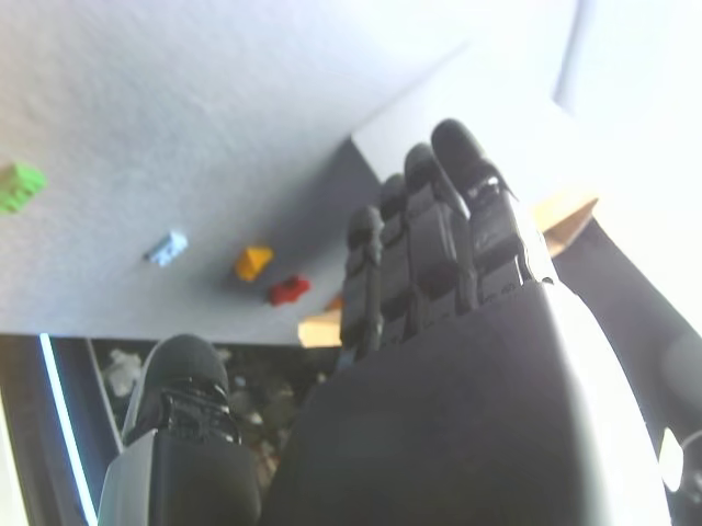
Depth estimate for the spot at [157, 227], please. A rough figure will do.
30 centimeters from the camera.
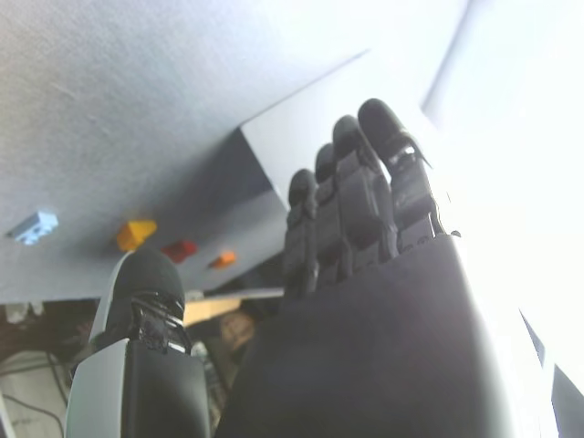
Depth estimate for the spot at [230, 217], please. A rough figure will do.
46 centimeters from the camera.
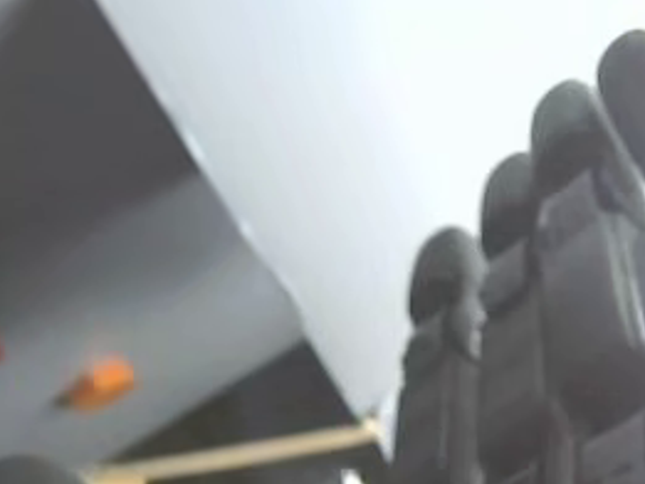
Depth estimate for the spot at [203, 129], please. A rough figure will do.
25 centimeters from the camera.
